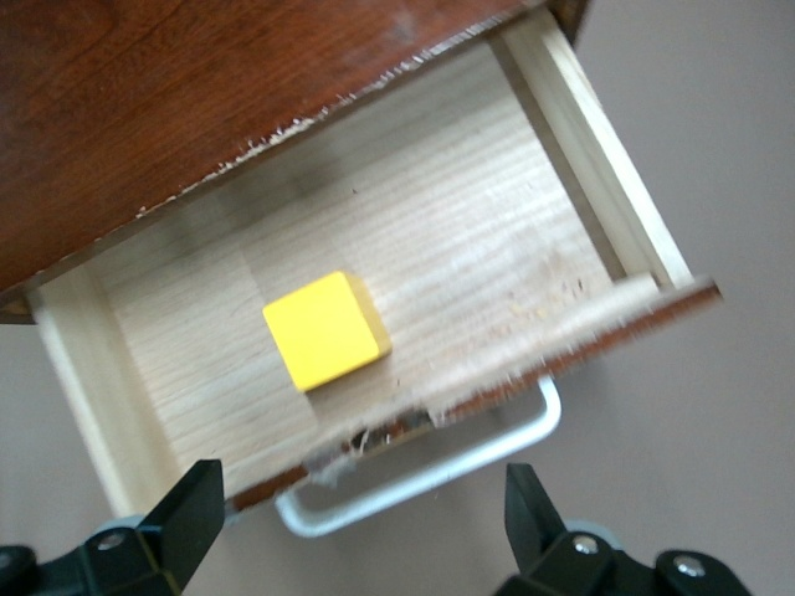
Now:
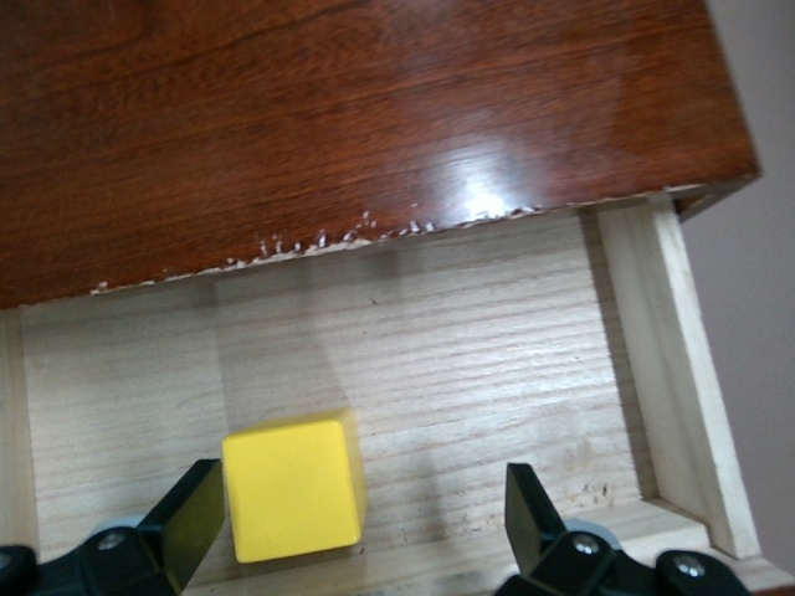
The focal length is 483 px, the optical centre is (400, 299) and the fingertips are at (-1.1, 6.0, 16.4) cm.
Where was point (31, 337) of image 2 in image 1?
[114, 295]
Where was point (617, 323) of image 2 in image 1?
[557, 147]
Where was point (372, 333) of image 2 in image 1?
[359, 216]
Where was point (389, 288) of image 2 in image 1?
[363, 177]
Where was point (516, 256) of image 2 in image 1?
[457, 118]
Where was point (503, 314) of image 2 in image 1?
[460, 169]
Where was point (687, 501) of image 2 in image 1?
[638, 264]
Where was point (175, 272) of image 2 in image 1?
[187, 185]
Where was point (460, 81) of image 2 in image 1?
out of view
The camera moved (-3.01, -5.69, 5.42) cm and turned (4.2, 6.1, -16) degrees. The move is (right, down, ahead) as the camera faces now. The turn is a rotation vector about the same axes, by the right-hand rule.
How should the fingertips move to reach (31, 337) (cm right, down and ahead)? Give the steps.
Same point in image 1: (114, 295)
Lens distortion: small
With the camera's turn undone = (114, 295) rotated by (-4.2, -6.1, 16) degrees = (50, 239)
Shift in y = 239 - 337 = -98 px
Pixels from centre = 239 - 299 = -60 px
Depth = (focal length * move down - pixels from centre * move ahead) / shift = (483 * (-5.69) - (-60) * 5.42) / (-98) = (-2748.27 - (-325.2)) / (-98) = -2423.07 / (-98) = 24.7 cm
Right of the camera ≈ -19.2 cm
Down from the camera ≈ 1.9 cm
From the fingertips = (right, down, depth) - fingertips = (-19.2, 1.9, 24.7) - (-1.1, 6.0, 16.4) = (-18.1, -4.1, 8.3) cm
Between the fingers? no
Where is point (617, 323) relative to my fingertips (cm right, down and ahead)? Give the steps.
Same point in image 1: (557, 147)
Lens distortion: small
With the camera's turn undone = (557, 147) rotated by (-4.2, -6.1, 16) degrees = (529, 228)
Shift in y = 228 - 323 = -95 px
Pixels from centre = 228 - 299 = -71 px
Depth = (focal length * move down - pixels from centre * move ahead) / shift = (483 * (-5.69) - (-71) * 5.42) / (-95) = (-2748.27 - (-384.82)) / (-95) = -2363.45 / (-95) = 24.9 cm
Right of the camera ≈ 11.3 cm
Down from the camera ≈ 1.2 cm
From the fingertips = (right, down, depth) - fingertips = (11.3, 1.2, 24.9) - (-1.1, 6.0, 16.4) = (12.4, -4.8, 8.5) cm
Between the fingers? no
